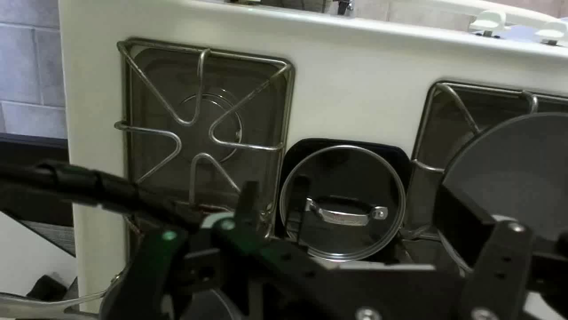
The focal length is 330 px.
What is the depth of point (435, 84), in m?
0.406
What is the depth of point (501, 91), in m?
0.403
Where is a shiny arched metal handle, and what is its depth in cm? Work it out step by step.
Location: (334, 217)
Opposite edges: (305, 209), (385, 218)
Size in pixels = sqrt((385 - 305)^2 + (218 - 209)^2) = 81 px
Physical size ≈ 10.7 cm
Depth = focal length * physical size / size in pixels = 330 * 10.7 / 81 = 43.6 cm
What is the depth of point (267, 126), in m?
0.437
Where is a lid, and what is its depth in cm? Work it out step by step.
Location: (342, 196)
Opposite edges: (279, 202), (404, 202)
Size in pixels = 404 - 279 = 125 px
Physical size ≈ 16.7 cm
Depth = focal length * physical size / size in pixels = 330 * 16.7 / 125 = 44.1 cm
